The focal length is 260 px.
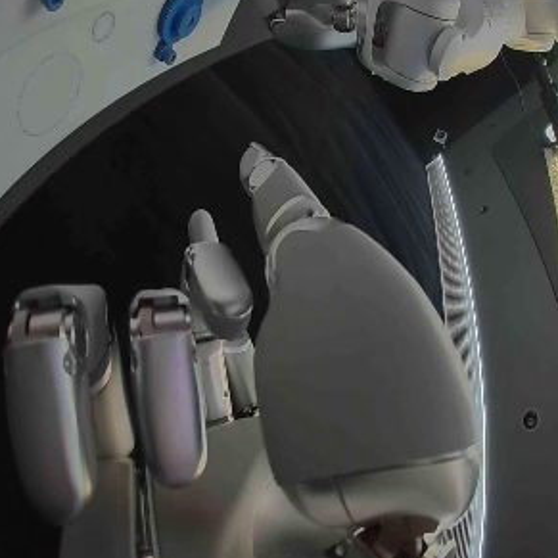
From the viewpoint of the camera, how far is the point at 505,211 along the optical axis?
1.43 m

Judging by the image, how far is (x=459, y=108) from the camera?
2239mm

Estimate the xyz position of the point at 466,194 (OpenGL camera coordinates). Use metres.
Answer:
(1.646, 0.574, -1.860)

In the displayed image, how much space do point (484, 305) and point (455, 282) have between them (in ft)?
0.95

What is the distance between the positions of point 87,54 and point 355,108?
1.91m

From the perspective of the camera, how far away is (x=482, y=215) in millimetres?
1614

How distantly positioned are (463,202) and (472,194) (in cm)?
10.3

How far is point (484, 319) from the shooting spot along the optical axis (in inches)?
48.62

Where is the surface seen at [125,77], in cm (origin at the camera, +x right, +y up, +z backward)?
(-16.5, 17.1, -21.4)

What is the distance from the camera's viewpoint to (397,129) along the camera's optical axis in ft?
7.70

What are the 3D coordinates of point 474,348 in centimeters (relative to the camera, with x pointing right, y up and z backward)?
(110.2, -32.3, -120.0)

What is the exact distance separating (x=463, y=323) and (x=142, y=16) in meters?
1.77

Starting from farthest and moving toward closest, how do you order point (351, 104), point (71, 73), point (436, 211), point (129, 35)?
point (436, 211) → point (351, 104) → point (129, 35) → point (71, 73)

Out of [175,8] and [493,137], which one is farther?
[493,137]

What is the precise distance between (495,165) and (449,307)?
1233 mm

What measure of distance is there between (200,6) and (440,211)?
2410 millimetres

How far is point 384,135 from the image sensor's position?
75.90 inches

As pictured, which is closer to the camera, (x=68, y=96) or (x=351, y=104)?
(x=68, y=96)

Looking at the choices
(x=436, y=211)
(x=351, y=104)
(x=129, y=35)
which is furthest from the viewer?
(x=436, y=211)

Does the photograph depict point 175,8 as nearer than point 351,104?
Yes

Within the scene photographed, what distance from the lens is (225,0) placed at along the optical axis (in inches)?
10.58

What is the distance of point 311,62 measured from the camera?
1.43m

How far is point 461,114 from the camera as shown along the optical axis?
225.7 cm
